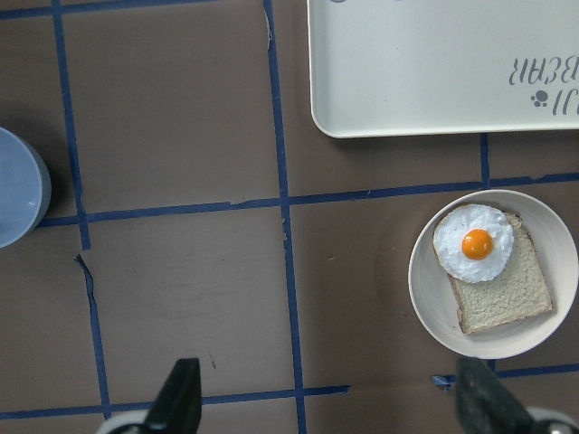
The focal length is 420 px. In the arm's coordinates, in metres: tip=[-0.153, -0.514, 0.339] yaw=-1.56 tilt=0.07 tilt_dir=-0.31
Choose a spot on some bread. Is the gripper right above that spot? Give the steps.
Bread: pixel (517, 294)
Going straight down, the gripper lands at: (298, 252)
Offset right in the picture ≈ 0.253 m
Offset up in the picture ≈ -0.053 m
Picture right, in the arm's axes = (cos(yaw), sin(yaw)) = (cos(-1.56), sin(-1.56)) = (0.011, -1.000)
Picture up, in the arm's axes = (-sin(yaw), cos(yaw)) = (1.000, 0.011)
Move = offset right * picture right + offset up * picture up = 0.253 * (0.011, -1.000) + (-0.053) * (1.000, 0.011) = (-0.050, -0.254) m
Goal = tip + move = (-0.153, -0.514) + (-0.050, -0.254) = (-0.203, -0.768) m
Distance to move = sqrt((-0.050)^2 + (-0.254)^2) = 0.259 m
Lined up (within 0.02 m)? 0.259 >= 0.02, so no
